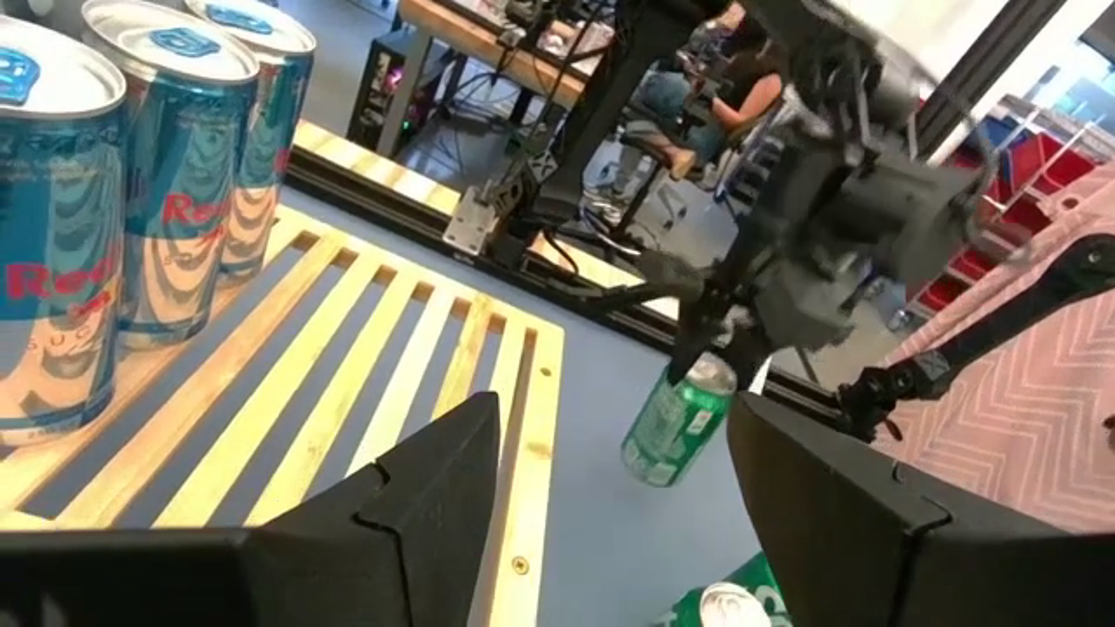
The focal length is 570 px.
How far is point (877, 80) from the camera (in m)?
0.38
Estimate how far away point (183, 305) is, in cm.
23.3
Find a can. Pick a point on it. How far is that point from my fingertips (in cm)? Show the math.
Where the fingertips would meet: at (615, 417), depth ~ 11.0 cm
Can: at (678, 438), depth ~ 48.5 cm
Ahead = object depth - fingertip depth = 48.5 - 11.0 = 37.5 cm
Right of the fingertips ~ 8.9 cm
Down from the fingertips ~ 8.4 cm
Straight-line distance = sqrt(ahead**2 + right**2 + down**2) = sqrt(37.5**2 + 8.9**2 + 8.4**2) = 39.4 cm
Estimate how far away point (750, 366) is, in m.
0.46
